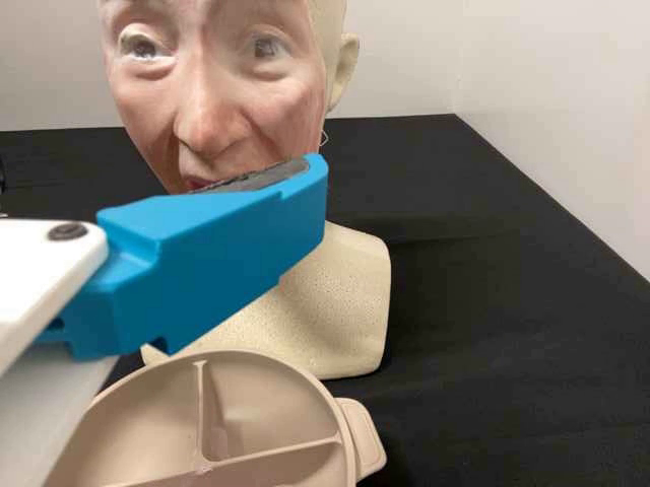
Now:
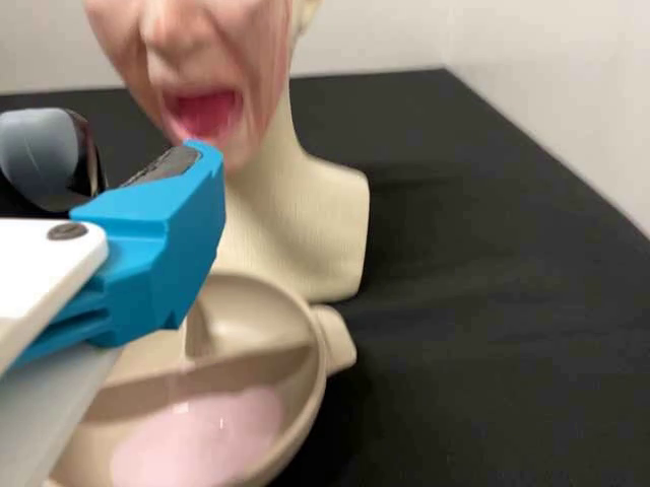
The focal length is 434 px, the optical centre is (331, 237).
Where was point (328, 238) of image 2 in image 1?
[349, 312]
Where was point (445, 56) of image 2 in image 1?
[454, 102]
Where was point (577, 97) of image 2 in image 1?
[595, 159]
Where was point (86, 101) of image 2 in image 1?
[97, 143]
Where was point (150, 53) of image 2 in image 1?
[183, 148]
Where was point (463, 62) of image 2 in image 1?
[472, 109]
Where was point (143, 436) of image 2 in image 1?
out of view
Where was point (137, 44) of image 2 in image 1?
[170, 139]
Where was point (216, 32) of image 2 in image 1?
[252, 131]
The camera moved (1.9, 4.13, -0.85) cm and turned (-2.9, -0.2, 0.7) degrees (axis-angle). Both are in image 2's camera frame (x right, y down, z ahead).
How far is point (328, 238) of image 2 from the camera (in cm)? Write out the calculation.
Match in image 1: (349, 312)
Lens distortion: small
Without the rotation = (349, 312) rotated by (2.9, 0.2, -0.7) degrees = (351, 289)
Parallax in y = 289 − 238 = 51 px
Pixels from centre = 289 − 237 = 52 px
Depth = (focal length × move down − pixels from centre × move ahead) / parallax = (434 × 4.13 − 52 × (-0.85)) / 51 = (1792.42 − (-44.2)) / 51 = 1836.62 / 51 = 36.0 cm
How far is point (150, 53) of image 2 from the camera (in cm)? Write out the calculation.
Match in image 1: (183, 148)
Lens distortion: small
Without the rotation = (183, 148) rotated by (2.9, 0.2, -0.7) degrees = (182, 127)
Parallax in y = 127 − 53 = 74 px
Pixels from centre = 127 − 237 = -110 px
Depth = (focal length × move down − pixels from centre × move ahead) / parallax = (434 × 4.13 − (-110) × (-0.85)) / 74 = (1792.42 − 93.5) / 74 = 1698.92 / 74 = 23.0 cm
